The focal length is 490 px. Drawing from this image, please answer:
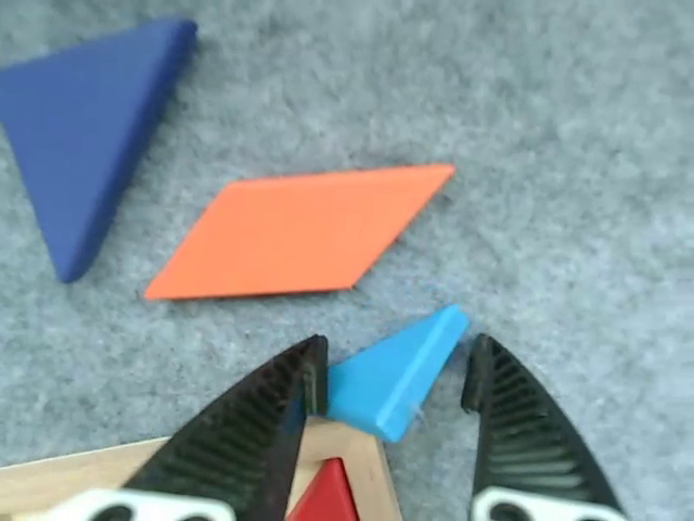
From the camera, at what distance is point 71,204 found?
0.351 ft

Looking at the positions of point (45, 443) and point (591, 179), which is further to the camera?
point (45, 443)

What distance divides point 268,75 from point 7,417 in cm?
11.8

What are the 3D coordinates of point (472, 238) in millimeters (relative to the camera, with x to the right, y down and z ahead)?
(26, -5, 114)

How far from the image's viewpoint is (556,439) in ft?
0.29

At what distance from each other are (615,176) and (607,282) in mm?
25

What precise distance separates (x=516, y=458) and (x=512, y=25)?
0.09 metres

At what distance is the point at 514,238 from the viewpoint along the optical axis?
11.3 cm

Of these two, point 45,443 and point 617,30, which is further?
point 45,443

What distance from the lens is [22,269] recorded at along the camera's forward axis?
0.404 ft

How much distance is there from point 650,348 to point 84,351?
0.14 metres

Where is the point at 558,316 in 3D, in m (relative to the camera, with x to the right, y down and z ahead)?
(0.047, 0.013, 0.117)

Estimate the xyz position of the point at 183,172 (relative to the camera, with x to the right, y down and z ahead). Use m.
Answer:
(-0.041, -0.021, 0.114)

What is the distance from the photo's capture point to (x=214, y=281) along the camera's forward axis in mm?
110

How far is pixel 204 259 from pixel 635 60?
10.1 centimetres

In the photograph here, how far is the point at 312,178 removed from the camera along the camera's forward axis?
0.10m

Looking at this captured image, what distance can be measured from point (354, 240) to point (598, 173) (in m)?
0.06

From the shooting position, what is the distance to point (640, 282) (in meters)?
0.11

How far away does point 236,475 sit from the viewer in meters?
0.08

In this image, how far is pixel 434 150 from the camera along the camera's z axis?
109 millimetres
